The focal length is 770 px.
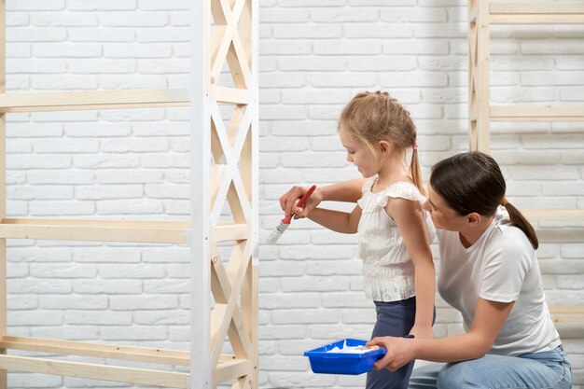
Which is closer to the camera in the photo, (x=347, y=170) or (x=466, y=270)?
(x=466, y=270)

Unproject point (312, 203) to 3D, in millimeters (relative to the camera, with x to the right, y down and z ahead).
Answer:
(63, 29, 2391)

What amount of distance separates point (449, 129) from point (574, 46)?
656 millimetres

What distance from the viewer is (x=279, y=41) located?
3359 mm

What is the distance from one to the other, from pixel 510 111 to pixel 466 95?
1.20 ft

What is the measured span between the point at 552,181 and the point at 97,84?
2.05m

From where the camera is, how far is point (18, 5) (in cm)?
341

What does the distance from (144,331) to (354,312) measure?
36.9 inches

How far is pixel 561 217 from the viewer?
9.96 ft

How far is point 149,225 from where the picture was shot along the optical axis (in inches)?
98.5

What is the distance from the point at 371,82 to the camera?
133 inches

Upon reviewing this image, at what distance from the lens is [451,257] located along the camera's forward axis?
222cm

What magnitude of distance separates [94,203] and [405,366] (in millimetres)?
1811

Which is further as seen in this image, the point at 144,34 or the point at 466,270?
the point at 144,34

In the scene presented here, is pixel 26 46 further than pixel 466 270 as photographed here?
Yes

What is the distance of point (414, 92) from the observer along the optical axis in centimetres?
337

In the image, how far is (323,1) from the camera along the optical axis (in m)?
3.36

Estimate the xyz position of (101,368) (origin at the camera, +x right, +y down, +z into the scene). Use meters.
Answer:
(-0.59, 0.54, 2.37)

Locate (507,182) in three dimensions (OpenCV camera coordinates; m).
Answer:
(0.95, -0.05, 3.38)

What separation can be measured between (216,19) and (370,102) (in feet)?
1.79

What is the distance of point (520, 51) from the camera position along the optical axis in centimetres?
336
